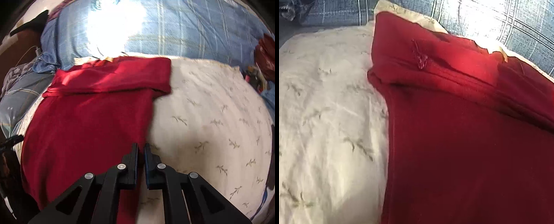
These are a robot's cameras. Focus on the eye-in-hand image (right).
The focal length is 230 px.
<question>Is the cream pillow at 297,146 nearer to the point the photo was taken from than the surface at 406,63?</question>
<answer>yep</answer>
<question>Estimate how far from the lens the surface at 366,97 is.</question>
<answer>21.9 centimetres</answer>
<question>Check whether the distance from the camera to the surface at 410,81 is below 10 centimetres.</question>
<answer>nope</answer>
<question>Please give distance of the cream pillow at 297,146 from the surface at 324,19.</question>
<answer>37.0 centimetres</answer>
